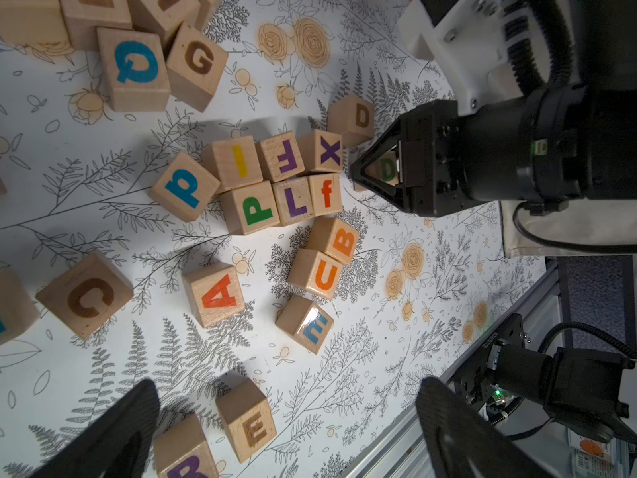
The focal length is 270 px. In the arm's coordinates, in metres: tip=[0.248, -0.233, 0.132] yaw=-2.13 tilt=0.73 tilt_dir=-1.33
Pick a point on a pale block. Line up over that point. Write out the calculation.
Pale block: at (184, 190)
Spot straight below the gripper: (212, 327)
Offset right in the picture ≈ -0.018 m
Offset up in the picture ≈ 0.078 m
Picture right, in the arm's axes = (cos(yaw), sin(yaw)) = (cos(-2.13), sin(-2.13)) = (-0.531, -0.848)
Picture up, in the arm's axes = (-sin(yaw), cos(yaw)) = (0.848, -0.531)
Move = offset right × picture right + offset up × picture up = -0.018 × (-0.531, -0.848) + 0.078 × (0.848, -0.531) = (0.076, -0.026) m
Target = tip + move = (0.248, -0.233) + (0.076, -0.026) = (0.324, -0.259) m
Length of the move = √(0.076² + (-0.026)²) = 0.080 m
Already lined up (within 0.02 m)? 0.080 ≥ 0.02, so no
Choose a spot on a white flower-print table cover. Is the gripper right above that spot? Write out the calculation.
White flower-print table cover: at (430, 281)
Spot straight below the gripper: (212, 327)
Offset right in the picture ≈ 0.281 m
Offset up in the picture ≈ 0.005 m
Picture right, in the arm's axes = (cos(yaw), sin(yaw)) = (cos(-2.13), sin(-2.13)) = (-0.531, -0.848)
Picture up, in the arm's axes = (-sin(yaw), cos(yaw)) = (0.848, -0.531)
Move = offset right × picture right + offset up × picture up = 0.281 × (-0.531, -0.848) + 0.005 × (0.848, -0.531) = (-0.145, -0.241) m
Target = tip + move = (0.248, -0.233) + (-0.145, -0.241) = (0.103, -0.474) m
Length of the move = √((-0.145)² + (-0.241)²) = 0.281 m
Lined up (within 0.02 m)? 0.281 ≥ 0.02, so no
